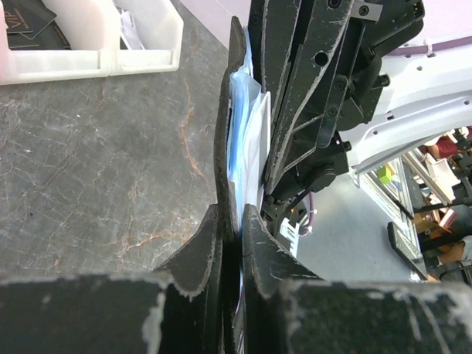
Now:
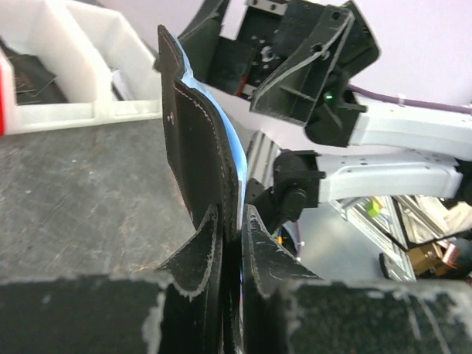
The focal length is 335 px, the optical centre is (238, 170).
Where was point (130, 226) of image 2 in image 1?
[140, 190]
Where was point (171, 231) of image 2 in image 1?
[183, 197]
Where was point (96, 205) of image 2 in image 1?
[102, 168]
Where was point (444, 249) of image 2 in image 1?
[442, 213]
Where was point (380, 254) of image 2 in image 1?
[389, 223]
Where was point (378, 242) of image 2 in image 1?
[388, 210]
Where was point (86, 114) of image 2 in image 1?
[91, 64]
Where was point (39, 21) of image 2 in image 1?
out of view
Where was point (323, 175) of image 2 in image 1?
[348, 146]
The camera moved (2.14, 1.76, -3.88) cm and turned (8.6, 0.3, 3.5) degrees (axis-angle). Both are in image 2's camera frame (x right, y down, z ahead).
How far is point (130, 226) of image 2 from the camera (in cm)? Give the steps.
Match in image 1: (140, 190)
Lens distortion: small
Corrected for the turn = (140, 190) rotated by (-8.6, -0.3, -3.5) degrees = (139, 248)
Disparity in y = 248 − 226 = 22 px
Pixels from centre = 248 − 170 = 78 px
Depth = (focal length × move down − pixels from centre × move ahead) ÷ disparity = (335 × 1.76 − 78 × (-3.88)) ÷ 22 = (589.6 − (-302.64)) ÷ 22 = 892.24 ÷ 22 = 40.6 cm
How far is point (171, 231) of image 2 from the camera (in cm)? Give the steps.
Match in image 1: (183, 197)
Lens distortion: small
Corrected for the turn = (183, 197) rotated by (-8.6, -0.3, -3.5) degrees = (183, 252)
Disparity in y = 252 − 231 = 21 px
Pixels from centre = 252 − 170 = 82 px
Depth = (focal length × move down − pixels from centre × move ahead) ÷ disparity = (335 × 1.76 − 82 × (-3.88)) ÷ 21 = (589.6 − (-318.16)) ÷ 21 = 907.76 ÷ 21 = 43.2 cm
